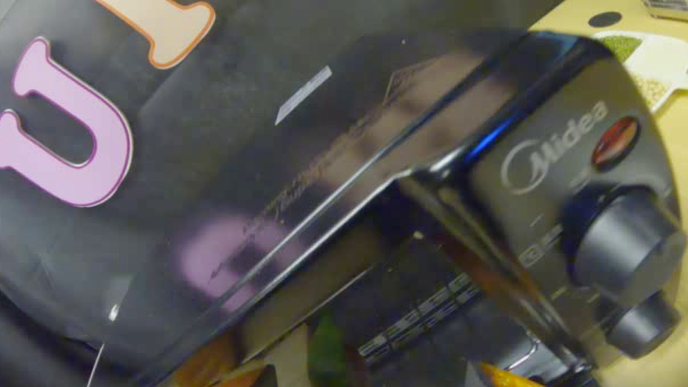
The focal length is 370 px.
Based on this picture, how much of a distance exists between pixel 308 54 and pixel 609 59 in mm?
511

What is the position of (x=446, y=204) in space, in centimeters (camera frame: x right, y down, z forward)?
(2.0, 0.2, 7.0)

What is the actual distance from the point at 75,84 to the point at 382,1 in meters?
0.507

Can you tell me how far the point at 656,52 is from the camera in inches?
9.99

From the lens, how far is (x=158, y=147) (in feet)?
1.819

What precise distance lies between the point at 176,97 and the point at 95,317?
1.914 ft

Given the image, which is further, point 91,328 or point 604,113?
point 91,328

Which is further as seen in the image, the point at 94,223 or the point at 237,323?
the point at 94,223

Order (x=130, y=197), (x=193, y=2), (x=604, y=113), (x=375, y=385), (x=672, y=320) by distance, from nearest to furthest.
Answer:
(x=604, y=113), (x=672, y=320), (x=375, y=385), (x=193, y=2), (x=130, y=197)

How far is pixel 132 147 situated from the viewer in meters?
0.546

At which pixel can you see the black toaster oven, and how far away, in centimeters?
(534, 163), 6.9 centimeters

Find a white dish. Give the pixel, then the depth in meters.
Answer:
(657, 67), 0.244 meters

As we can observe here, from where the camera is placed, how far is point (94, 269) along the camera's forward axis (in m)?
0.625

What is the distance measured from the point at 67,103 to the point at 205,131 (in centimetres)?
26.8

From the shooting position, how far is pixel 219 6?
45.6 cm

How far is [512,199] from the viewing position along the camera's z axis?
0.237 feet

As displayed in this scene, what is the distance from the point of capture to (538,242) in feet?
0.259

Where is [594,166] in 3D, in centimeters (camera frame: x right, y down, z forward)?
(5.8, -0.8, 7.3)

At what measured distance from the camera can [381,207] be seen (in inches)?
2.99
